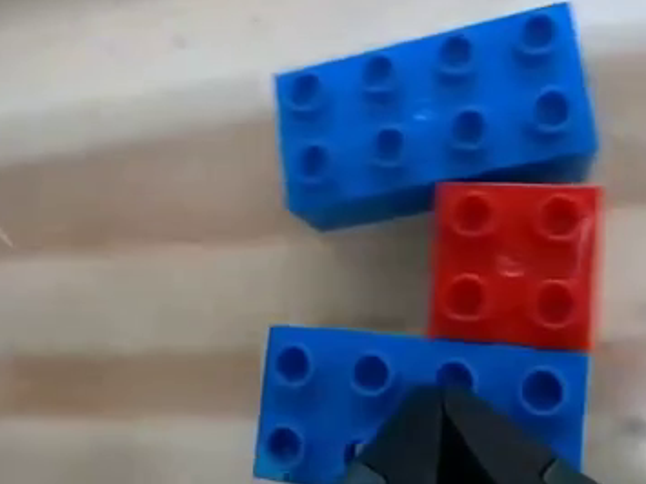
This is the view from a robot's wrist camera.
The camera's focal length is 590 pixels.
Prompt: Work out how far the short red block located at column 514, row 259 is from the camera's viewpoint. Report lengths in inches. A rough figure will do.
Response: approximately 5 inches

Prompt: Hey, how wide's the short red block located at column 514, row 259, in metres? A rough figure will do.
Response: approximately 0.03 metres

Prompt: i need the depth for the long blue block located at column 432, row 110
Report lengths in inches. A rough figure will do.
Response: approximately 5 inches

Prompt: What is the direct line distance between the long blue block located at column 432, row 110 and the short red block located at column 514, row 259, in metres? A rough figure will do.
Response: approximately 0.04 metres

